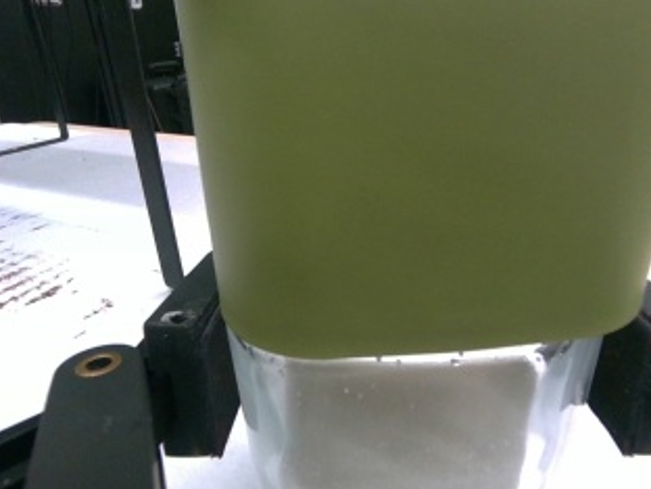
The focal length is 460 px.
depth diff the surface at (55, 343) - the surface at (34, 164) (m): -0.26
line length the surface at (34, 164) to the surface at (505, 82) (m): 0.50
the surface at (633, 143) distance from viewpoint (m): 0.04
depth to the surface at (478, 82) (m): 0.04
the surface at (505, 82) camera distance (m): 0.04
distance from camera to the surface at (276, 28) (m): 0.03
